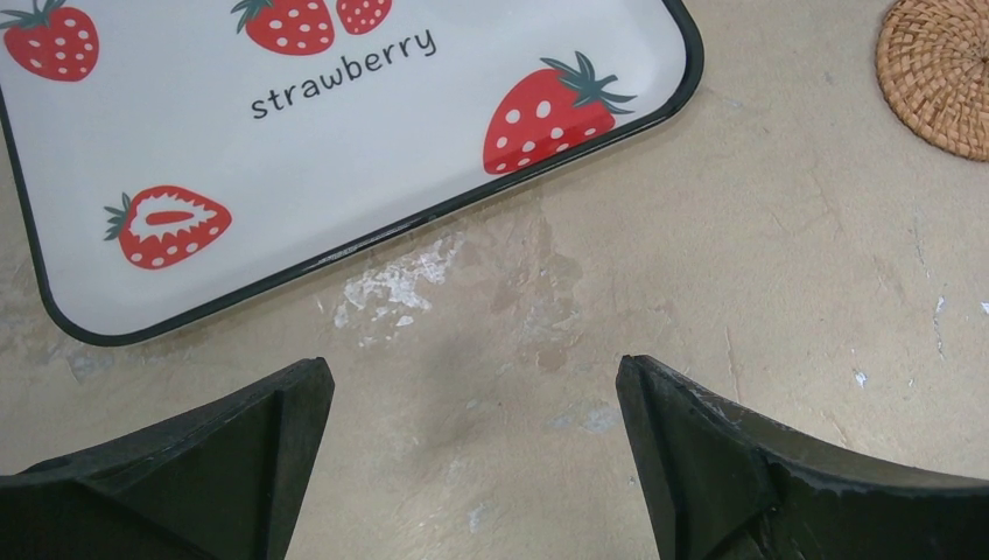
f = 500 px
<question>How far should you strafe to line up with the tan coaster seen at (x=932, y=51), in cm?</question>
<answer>right 23.2 cm</answer>
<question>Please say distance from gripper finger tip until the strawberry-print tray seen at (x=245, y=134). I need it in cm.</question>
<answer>21.0 cm</answer>
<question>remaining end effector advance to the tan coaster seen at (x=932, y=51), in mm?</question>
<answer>182 mm</answer>
